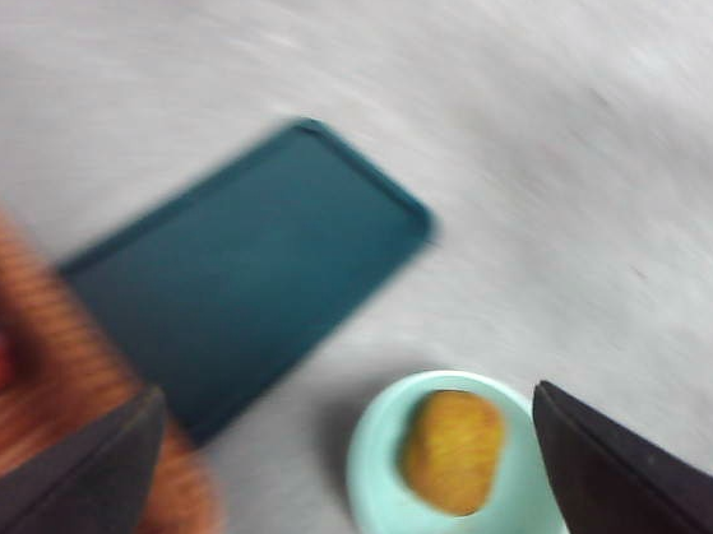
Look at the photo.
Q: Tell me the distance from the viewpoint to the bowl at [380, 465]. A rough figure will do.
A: 36 centimeters.
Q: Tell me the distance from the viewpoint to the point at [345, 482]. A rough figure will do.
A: 36 centimeters.
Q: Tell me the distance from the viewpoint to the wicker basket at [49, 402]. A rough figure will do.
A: 35 centimeters.
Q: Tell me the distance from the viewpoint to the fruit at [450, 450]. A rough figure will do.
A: 33 centimeters.
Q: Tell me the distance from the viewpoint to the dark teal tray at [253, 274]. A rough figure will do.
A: 42 centimeters.
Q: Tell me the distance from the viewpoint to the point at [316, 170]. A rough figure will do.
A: 48 centimeters.
